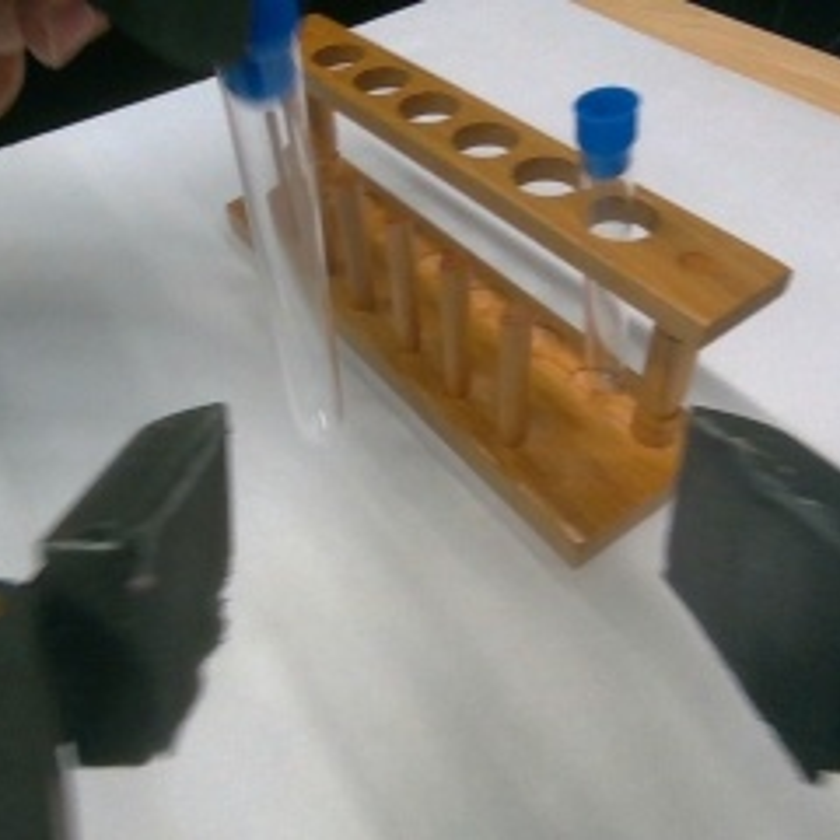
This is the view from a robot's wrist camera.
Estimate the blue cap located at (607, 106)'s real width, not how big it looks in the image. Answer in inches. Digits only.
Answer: 0.5
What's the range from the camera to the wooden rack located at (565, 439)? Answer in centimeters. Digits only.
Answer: 25.9
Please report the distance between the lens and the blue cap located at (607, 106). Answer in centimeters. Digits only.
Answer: 19.2
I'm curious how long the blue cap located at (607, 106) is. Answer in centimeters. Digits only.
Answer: 2.1
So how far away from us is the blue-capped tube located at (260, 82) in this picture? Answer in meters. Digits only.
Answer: 0.128
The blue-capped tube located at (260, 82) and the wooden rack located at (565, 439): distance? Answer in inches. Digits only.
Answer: 6.6
